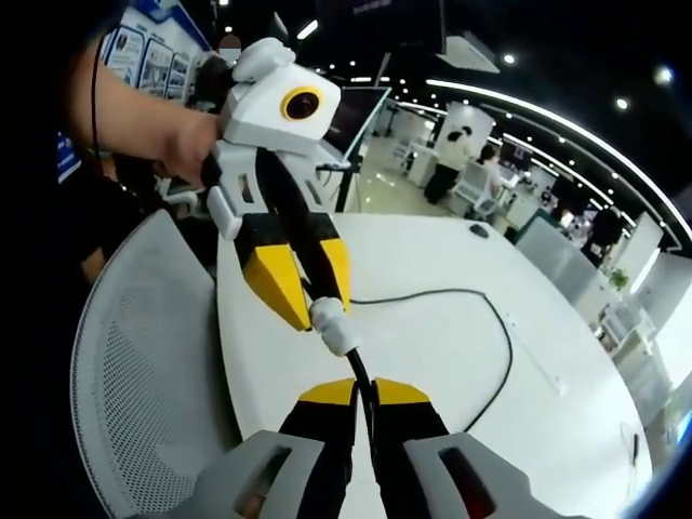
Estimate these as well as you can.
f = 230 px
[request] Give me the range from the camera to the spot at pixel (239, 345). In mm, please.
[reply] 280
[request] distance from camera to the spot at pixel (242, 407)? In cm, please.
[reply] 21.6
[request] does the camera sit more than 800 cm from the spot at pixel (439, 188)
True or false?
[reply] false
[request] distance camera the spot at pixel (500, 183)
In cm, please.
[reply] 246.4
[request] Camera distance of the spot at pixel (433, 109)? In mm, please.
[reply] 4612
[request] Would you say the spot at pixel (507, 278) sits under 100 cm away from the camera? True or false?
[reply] true
